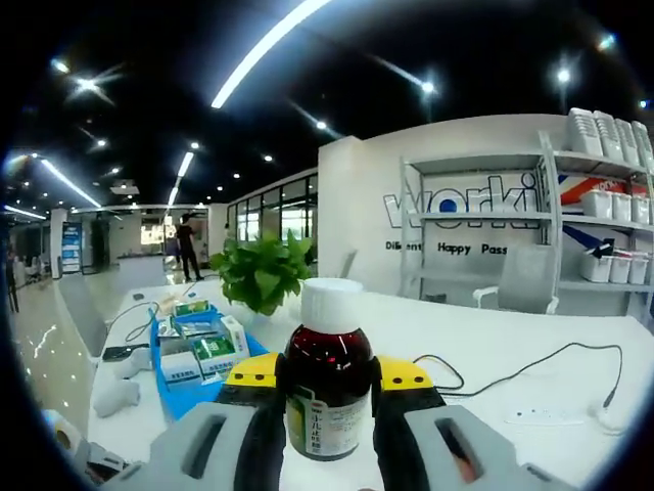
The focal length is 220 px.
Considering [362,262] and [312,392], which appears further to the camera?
[362,262]

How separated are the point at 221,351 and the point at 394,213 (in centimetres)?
270.5

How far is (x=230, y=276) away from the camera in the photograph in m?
0.54

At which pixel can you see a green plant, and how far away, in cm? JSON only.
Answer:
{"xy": [261, 276], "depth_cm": 55.2}

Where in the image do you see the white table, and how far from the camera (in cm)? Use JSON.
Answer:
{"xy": [492, 348], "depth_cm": 42.2}

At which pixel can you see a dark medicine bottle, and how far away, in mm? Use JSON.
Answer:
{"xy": [327, 383], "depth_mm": 79}

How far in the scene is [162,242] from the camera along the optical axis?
4.66 meters

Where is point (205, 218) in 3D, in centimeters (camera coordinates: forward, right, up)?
(580.3, -405.1, 105.8)

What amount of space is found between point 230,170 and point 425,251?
4.55 meters

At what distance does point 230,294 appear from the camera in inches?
22.01

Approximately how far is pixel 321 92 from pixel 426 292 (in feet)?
8.98

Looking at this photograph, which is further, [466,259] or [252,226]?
[252,226]

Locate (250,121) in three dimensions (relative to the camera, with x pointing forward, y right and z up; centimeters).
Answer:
(264.4, -128.6, 197.6)

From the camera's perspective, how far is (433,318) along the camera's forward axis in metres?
0.69

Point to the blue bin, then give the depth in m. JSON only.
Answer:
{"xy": [194, 354], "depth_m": 0.295}

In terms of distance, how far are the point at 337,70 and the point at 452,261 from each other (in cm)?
249.1

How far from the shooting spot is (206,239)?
573.8 centimetres

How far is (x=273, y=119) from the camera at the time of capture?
266.8cm

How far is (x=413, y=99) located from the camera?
2.06 meters

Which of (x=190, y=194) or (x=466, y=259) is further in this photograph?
(x=190, y=194)

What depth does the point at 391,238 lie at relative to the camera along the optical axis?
280.8 cm
